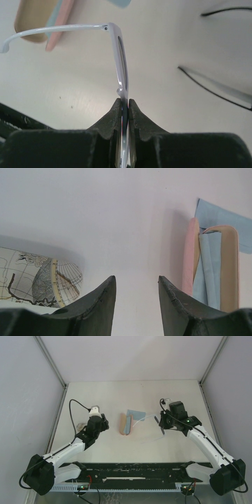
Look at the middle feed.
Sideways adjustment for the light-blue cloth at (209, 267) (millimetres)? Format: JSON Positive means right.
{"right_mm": 118}
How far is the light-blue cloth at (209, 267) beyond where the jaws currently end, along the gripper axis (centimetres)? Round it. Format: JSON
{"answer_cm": 8}
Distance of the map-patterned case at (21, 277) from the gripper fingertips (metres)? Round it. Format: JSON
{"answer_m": 0.14}
